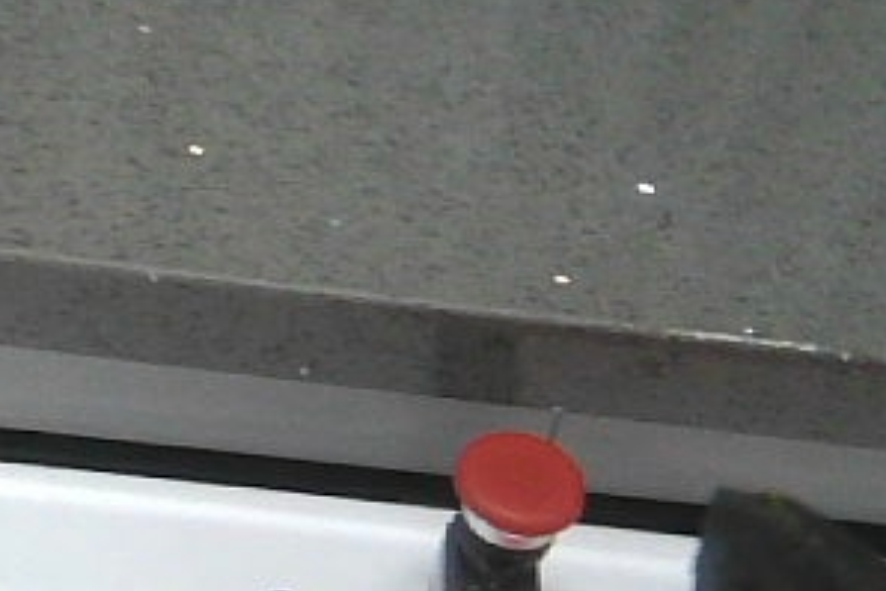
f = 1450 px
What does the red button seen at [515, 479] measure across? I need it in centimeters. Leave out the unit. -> 3.8
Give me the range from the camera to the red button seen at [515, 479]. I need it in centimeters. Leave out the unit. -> 43.2
